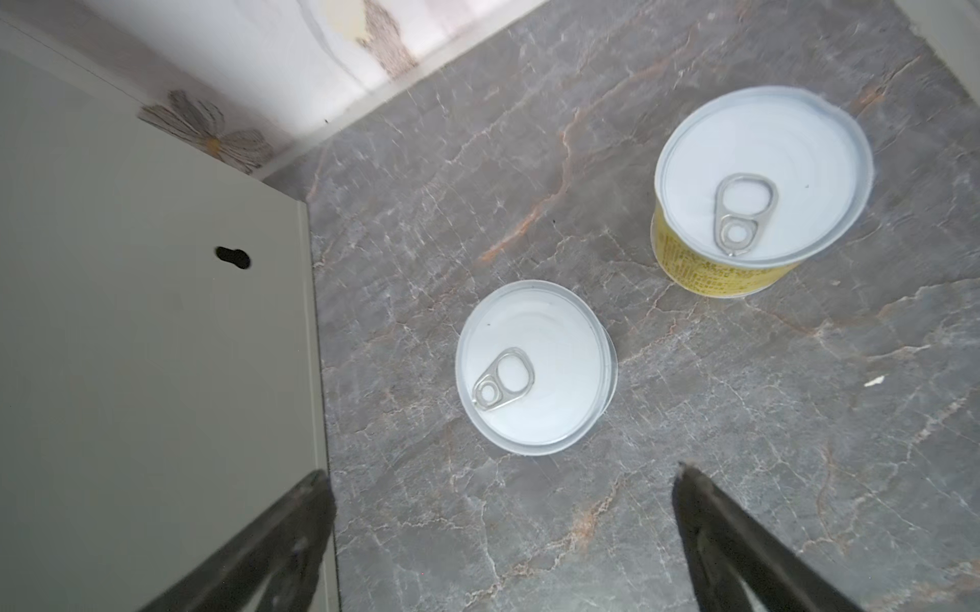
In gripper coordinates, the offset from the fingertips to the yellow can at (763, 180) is 110mm right, 62mm up and 86mm forward.
